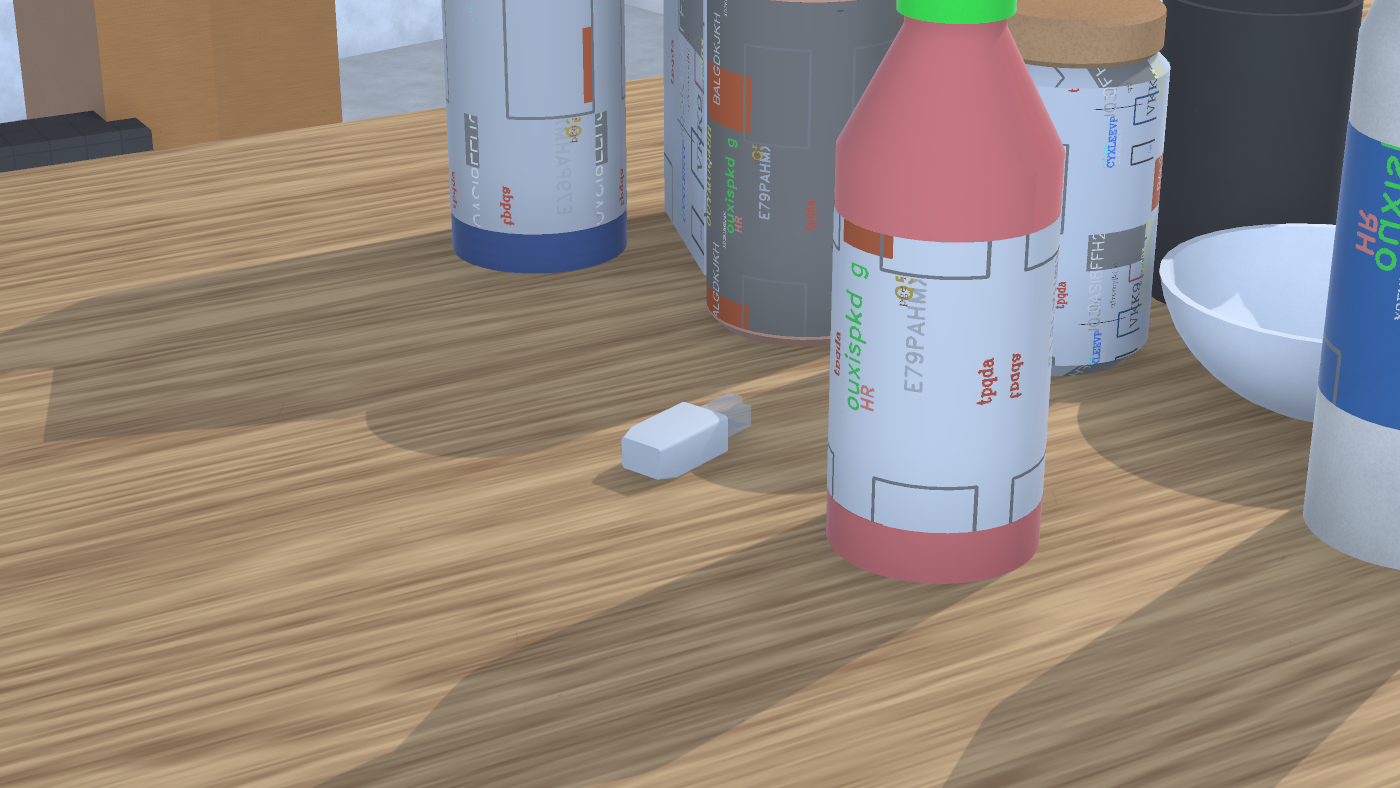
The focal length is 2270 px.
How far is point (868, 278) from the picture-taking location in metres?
0.578

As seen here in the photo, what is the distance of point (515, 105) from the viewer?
79.8cm

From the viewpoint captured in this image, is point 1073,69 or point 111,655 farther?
point 1073,69

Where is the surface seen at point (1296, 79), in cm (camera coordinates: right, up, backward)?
(19.6, 10.3, -74.8)

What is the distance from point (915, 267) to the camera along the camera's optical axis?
569 mm

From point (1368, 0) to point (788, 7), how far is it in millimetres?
612

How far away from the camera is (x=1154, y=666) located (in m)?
0.562

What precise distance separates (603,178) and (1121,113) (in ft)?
0.675

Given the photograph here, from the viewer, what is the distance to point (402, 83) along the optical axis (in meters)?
4.415

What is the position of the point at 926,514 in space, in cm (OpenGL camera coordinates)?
(5.9, -3.2, -59.4)

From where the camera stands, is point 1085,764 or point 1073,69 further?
point 1073,69

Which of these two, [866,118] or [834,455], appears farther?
[834,455]

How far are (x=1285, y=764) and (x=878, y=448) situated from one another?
0.134 meters

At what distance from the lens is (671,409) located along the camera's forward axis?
678mm

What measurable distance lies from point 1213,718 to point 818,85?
0.264 metres

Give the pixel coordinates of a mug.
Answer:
[1253, 115]

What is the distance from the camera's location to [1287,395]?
678 mm

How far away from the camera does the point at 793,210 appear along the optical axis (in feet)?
2.412
